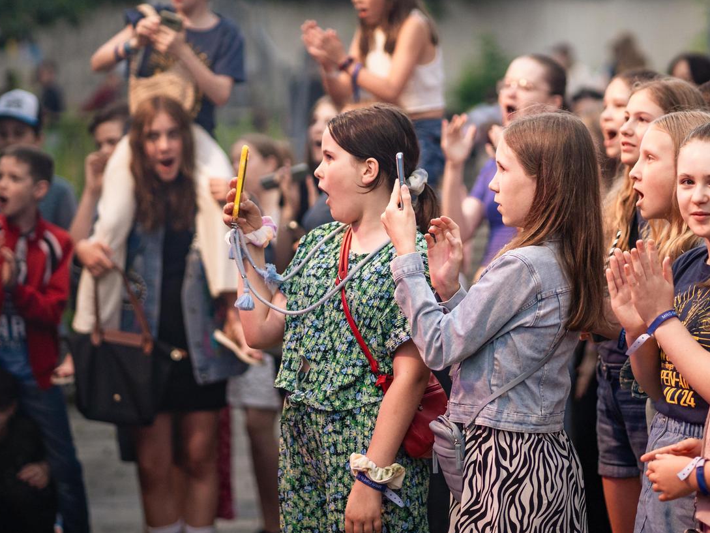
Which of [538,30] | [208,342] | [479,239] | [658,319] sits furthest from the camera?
[538,30]

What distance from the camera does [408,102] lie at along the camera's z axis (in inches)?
432

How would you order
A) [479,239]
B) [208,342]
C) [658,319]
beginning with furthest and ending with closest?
[479,239] → [208,342] → [658,319]

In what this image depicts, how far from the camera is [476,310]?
6374mm

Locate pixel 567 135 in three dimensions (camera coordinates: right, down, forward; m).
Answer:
(0.56, -0.34, 6.62)

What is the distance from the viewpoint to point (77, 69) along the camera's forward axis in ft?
162

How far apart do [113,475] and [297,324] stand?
7655 mm

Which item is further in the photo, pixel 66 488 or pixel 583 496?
pixel 66 488

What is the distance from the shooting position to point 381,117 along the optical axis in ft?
23.0

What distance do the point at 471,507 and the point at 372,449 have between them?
0.30 m

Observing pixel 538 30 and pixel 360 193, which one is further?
pixel 538 30

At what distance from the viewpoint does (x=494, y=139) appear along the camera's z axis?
340 inches

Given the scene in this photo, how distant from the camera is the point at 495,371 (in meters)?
6.53

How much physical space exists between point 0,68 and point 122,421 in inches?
1257

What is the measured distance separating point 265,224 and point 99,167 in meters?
4.28

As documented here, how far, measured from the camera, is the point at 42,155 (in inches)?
424

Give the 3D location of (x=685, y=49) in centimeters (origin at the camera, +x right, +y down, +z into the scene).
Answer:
(656, -430, 5016)

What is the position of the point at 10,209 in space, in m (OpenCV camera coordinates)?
(-1.42, -0.24, 10.51)

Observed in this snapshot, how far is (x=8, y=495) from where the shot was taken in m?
10.1

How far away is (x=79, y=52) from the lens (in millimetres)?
49477

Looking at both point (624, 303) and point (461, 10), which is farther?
point (461, 10)

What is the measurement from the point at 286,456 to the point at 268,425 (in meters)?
4.65

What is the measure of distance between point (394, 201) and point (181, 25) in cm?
418
